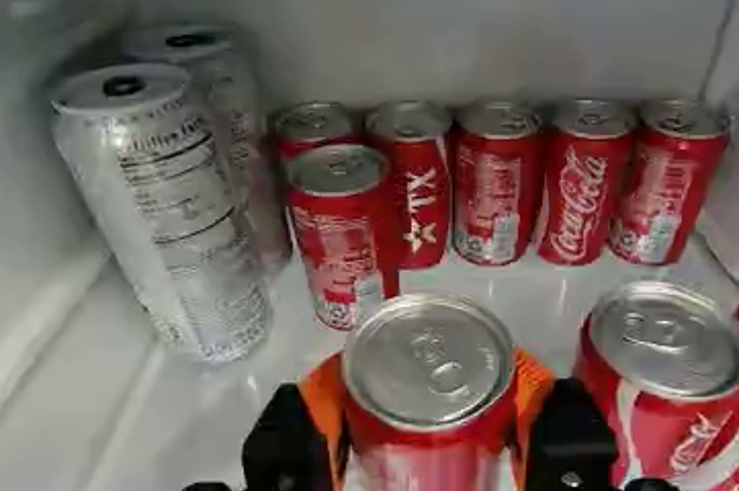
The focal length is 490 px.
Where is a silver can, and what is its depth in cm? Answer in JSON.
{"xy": [136, 138], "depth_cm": 20.1}
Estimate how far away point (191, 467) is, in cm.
26.2
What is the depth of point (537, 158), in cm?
31.5
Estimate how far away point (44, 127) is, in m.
0.213
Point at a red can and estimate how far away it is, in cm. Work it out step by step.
Position in the image: (432, 359)
Opposite edges: (349, 430), (510, 430)
Size in pixels = 510 - 349 = 161 px
Physical size: about 4.5 cm
Depth = focal length * physical size / size in pixels = 490 * 4.5 / 161 = 13.7 cm
